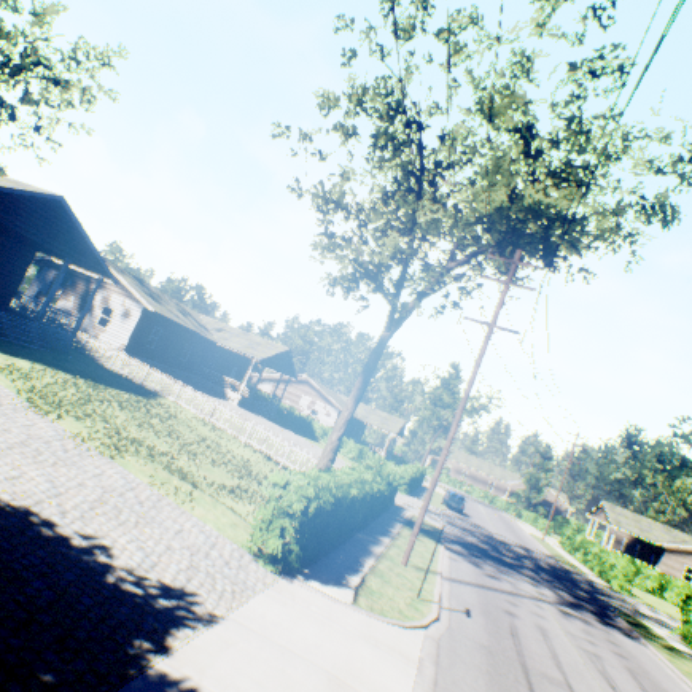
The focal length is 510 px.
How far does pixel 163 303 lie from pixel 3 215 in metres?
19.6

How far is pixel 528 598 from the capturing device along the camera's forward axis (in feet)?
71.5

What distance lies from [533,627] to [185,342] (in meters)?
32.1

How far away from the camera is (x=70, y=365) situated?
2239cm

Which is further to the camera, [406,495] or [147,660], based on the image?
[406,495]

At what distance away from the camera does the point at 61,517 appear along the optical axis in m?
8.92

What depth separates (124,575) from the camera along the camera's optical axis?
27.1 ft

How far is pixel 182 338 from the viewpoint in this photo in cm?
4049

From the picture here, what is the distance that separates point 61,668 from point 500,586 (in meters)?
19.8

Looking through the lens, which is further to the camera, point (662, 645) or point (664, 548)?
point (664, 548)

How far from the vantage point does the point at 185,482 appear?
14.7 m

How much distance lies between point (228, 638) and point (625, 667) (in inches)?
611

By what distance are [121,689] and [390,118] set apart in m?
21.4

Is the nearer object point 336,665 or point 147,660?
point 147,660

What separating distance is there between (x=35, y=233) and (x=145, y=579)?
1869 centimetres

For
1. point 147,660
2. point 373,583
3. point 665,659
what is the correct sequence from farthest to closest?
point 665,659 → point 373,583 → point 147,660

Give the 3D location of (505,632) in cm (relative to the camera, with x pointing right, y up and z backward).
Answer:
(453, -827, -1537)

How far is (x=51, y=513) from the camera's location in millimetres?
8897

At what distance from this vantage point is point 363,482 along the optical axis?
60.3 feet

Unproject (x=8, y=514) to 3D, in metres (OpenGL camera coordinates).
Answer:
(-5.57, -2.76, -8.10)

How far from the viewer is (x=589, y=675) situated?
14.8m

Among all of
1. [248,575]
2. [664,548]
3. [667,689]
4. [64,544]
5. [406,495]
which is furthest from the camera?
[664,548]

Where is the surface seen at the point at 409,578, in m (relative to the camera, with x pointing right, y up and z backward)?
(1.90, -7.21, -16.27)
